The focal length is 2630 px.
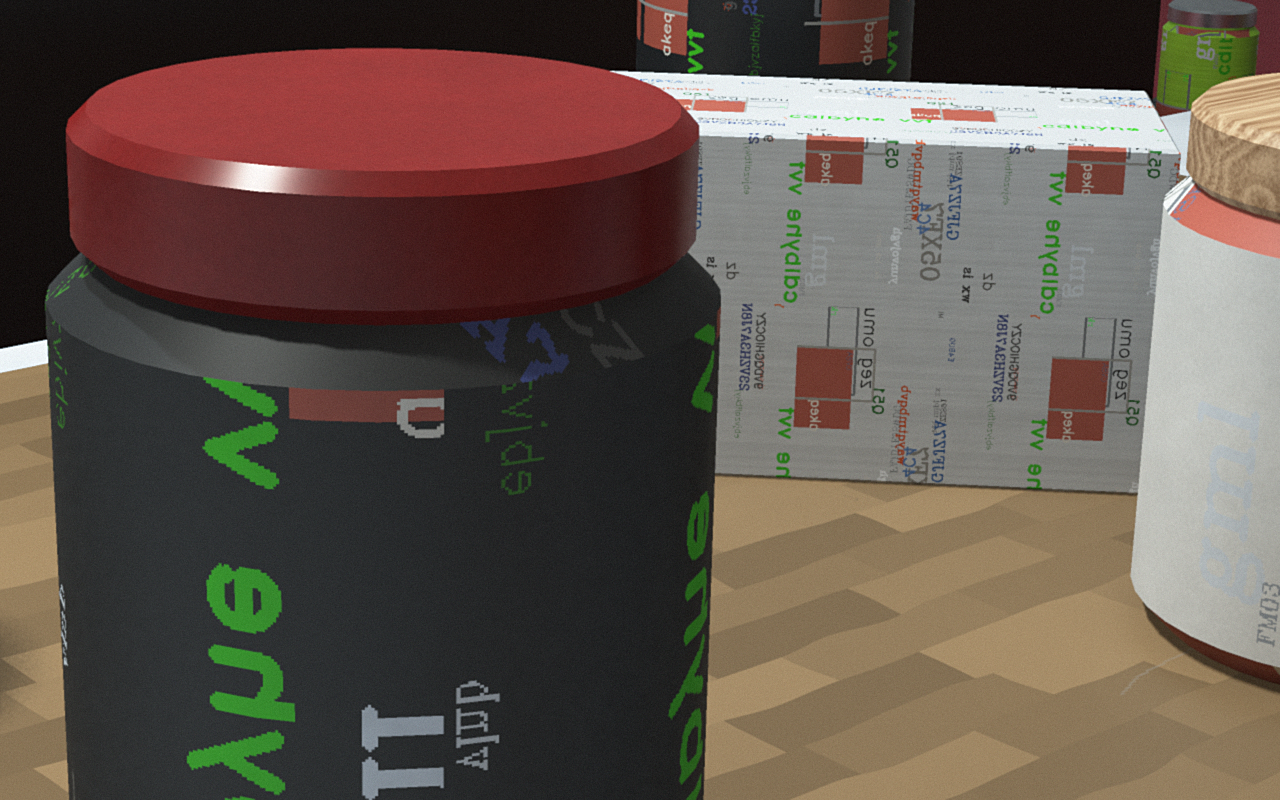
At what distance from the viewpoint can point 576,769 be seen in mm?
267

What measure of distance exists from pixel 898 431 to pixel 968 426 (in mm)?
15

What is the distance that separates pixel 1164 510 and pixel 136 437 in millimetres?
274

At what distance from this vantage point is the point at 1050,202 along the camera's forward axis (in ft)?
1.814

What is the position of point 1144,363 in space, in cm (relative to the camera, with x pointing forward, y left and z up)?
(56.2, -10.8, 0.8)

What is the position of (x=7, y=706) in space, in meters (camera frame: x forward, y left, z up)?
(0.456, 0.110, -0.053)

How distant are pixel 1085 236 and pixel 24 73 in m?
0.544

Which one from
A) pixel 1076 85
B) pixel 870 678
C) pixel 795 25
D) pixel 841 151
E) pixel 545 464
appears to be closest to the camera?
pixel 545 464

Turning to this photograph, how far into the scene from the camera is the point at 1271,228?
17.98 inches

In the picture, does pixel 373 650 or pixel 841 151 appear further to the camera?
pixel 841 151

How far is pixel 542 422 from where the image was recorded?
0.829ft

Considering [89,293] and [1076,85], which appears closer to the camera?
[89,293]

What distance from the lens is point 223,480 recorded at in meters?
0.252

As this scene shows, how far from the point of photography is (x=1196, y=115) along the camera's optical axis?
18.75 inches

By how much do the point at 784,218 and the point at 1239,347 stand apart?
12.5cm

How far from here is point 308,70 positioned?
29.0 centimetres

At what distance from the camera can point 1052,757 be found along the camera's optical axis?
1.467 feet

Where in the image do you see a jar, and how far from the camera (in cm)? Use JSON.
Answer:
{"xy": [384, 433], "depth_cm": 24.8}
